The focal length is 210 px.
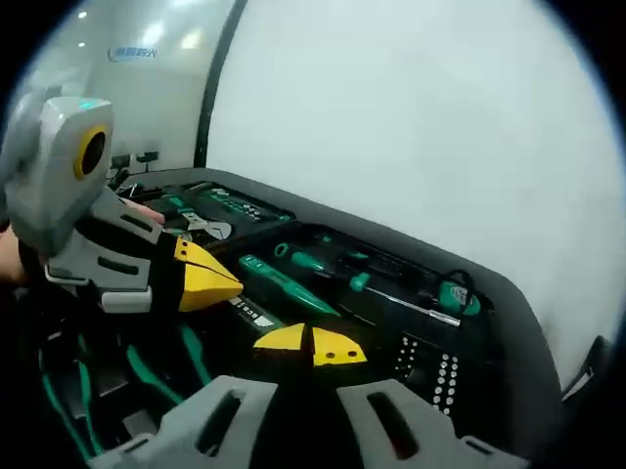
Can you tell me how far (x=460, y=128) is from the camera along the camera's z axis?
0.329 metres

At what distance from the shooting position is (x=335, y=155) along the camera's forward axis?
0.509 m

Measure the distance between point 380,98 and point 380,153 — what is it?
144mm

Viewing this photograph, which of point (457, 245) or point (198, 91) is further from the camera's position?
point (198, 91)

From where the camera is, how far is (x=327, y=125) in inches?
19.34

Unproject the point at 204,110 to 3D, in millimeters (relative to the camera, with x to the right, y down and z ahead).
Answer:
(-463, -540, 701)

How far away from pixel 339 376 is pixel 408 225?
0.475 meters

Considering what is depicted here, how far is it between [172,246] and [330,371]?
12.8cm

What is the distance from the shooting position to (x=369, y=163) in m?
0.474

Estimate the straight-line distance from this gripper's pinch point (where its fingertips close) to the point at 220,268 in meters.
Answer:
0.085

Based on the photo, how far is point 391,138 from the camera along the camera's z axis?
42.4cm

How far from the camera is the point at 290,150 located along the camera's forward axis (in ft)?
1.868

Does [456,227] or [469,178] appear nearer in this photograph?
[469,178]

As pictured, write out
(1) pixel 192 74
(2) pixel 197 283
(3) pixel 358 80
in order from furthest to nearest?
(1) pixel 192 74 → (3) pixel 358 80 → (2) pixel 197 283

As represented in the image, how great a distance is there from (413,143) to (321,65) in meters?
0.330

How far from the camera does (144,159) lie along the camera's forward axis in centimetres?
64.7

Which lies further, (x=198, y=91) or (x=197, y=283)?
(x=198, y=91)

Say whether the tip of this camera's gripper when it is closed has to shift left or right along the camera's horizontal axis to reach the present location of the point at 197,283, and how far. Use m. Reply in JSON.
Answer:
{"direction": "left", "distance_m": 0.086}

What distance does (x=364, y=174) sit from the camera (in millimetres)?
491

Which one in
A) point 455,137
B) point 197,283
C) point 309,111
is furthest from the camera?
point 309,111

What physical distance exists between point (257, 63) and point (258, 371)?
2.621 feet

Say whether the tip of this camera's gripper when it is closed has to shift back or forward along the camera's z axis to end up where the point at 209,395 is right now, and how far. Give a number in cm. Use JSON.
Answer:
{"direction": "back", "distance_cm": 8.3}

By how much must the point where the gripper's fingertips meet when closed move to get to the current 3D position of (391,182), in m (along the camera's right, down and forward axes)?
(0.183, -0.181, 0.334)

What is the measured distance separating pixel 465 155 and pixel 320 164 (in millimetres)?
376

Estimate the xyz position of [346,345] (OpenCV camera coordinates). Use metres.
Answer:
(0.017, 0.051, 0.085)

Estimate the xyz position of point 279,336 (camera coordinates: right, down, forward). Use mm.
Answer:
(-15, 49, 90)

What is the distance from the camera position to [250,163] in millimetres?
660
